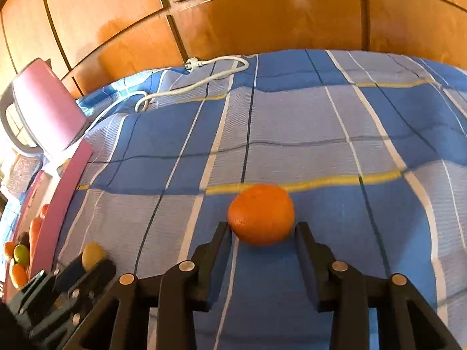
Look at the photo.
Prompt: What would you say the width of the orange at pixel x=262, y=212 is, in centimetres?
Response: 3.7 cm

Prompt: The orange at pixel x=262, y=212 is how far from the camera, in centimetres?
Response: 10.9 cm

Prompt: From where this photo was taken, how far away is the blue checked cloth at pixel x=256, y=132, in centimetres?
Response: 20.0 cm

